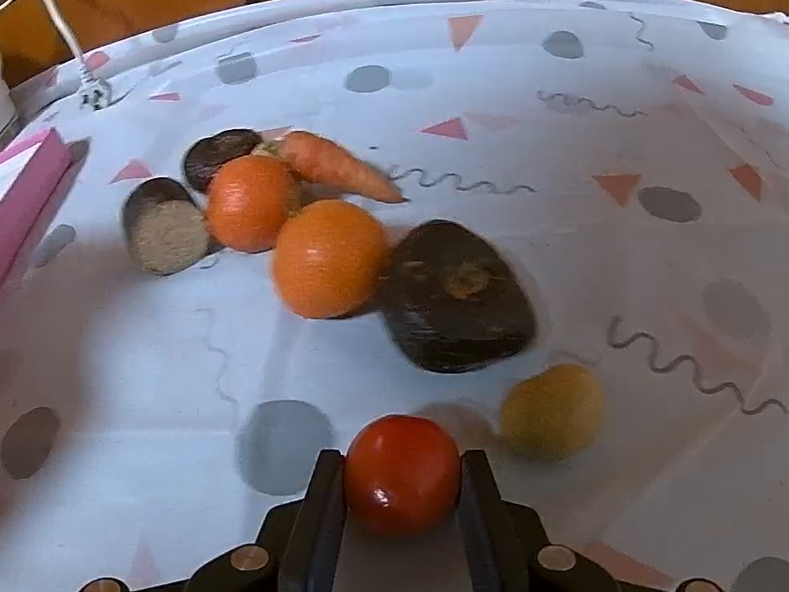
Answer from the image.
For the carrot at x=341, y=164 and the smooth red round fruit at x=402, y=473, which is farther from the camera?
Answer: The carrot.
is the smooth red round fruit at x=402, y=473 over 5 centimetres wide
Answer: No.
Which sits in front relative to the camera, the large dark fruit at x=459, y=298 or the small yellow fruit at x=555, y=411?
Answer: The small yellow fruit.
